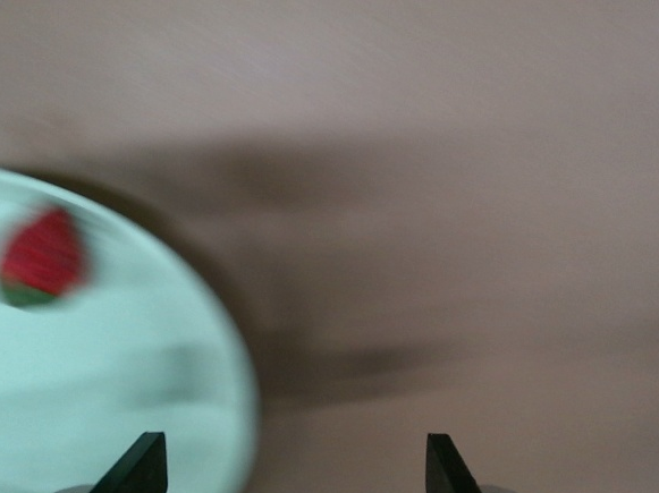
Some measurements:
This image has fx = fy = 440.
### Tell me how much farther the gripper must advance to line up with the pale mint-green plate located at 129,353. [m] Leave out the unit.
0.029

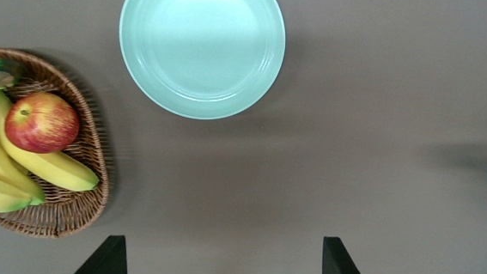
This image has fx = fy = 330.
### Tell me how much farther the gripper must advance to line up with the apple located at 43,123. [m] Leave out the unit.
0.226

